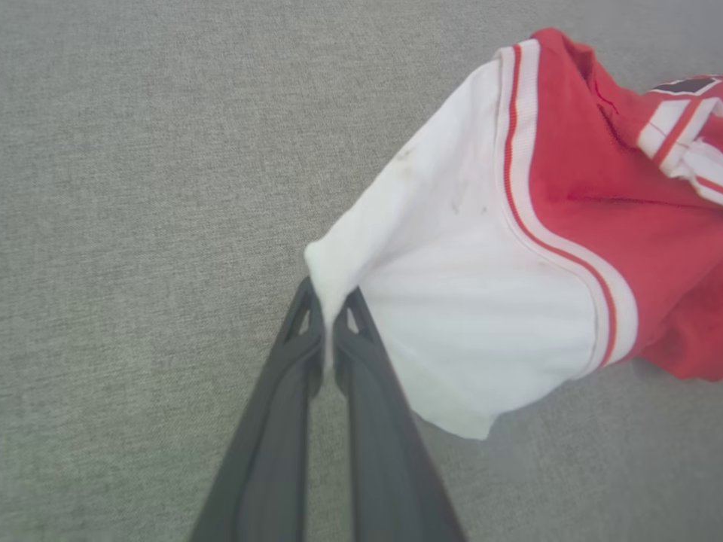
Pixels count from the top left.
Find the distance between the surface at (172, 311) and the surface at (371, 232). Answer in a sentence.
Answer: The actual distance between the surface at (172, 311) and the surface at (371, 232) is close to 3.8 in.
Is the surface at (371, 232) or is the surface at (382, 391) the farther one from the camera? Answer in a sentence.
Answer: Checking the surface at (371, 232) against the surface at (382, 391), the farther from the camera turns out to be the surface at (371, 232).
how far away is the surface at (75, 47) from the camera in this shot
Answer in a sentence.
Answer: The distance from the camera to the surface at (75, 47) is 7.4 in.
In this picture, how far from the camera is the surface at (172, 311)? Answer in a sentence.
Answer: The distance between the lens and the surface at (172, 311) is 5.8 in.
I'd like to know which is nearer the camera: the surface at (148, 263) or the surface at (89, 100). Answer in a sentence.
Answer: In this photo, of the surface at (148, 263) and the surface at (89, 100), the one closer to the camera is the surface at (148, 263).
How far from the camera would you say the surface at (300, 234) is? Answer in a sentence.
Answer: From where the picture was taken, the surface at (300, 234) is about 6.6 in away.
